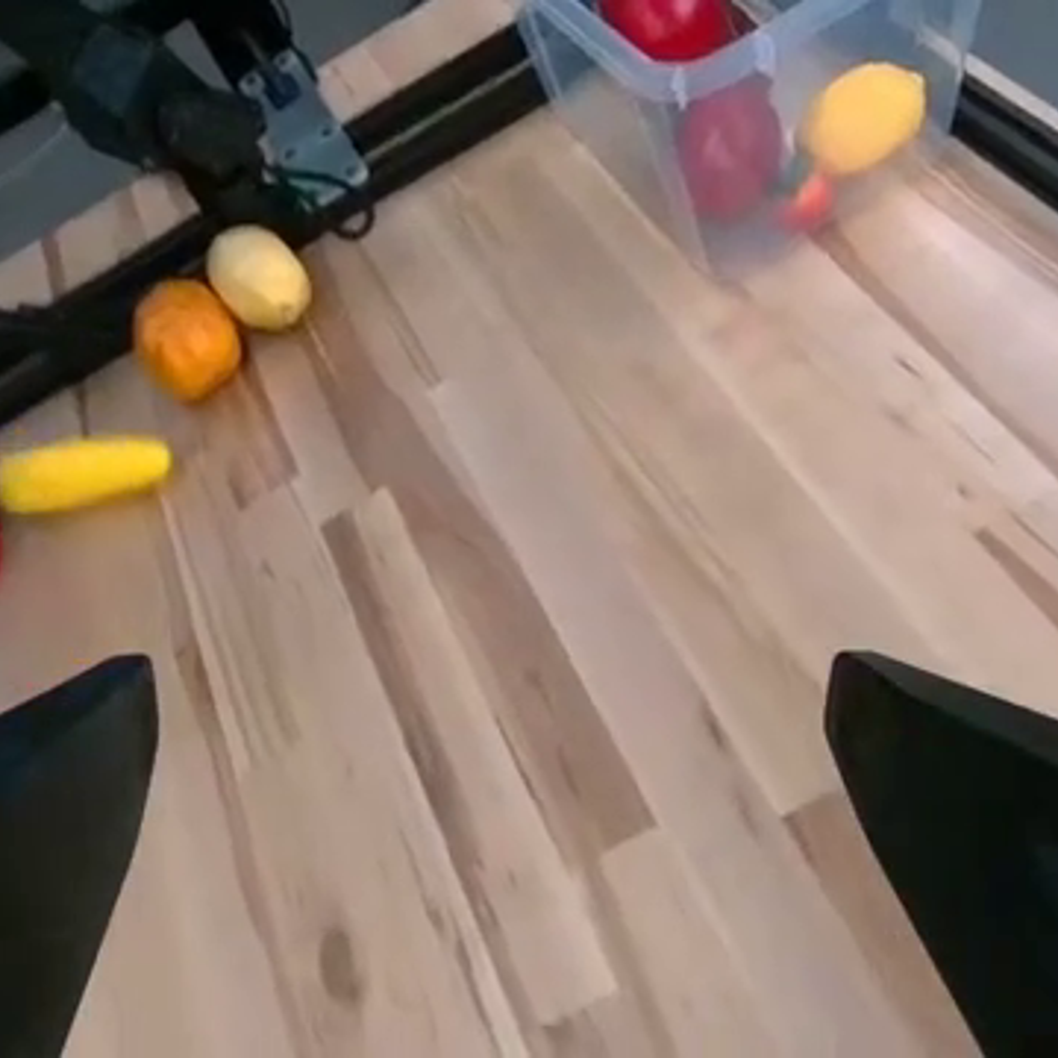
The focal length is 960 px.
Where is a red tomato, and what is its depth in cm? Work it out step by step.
Location: (727, 130)
Edges: (680, 166), (782, 136)
Apparent span = √((782 - 680)² + (166 - 136)²) = 106 px
True span ≈ 5.0 cm
Distance = focal length × true span / apparent span = 960 × 5.0 / 106 = 45.3 cm
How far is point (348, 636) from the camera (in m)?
0.50
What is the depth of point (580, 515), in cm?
48.2
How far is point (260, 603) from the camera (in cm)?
52.6
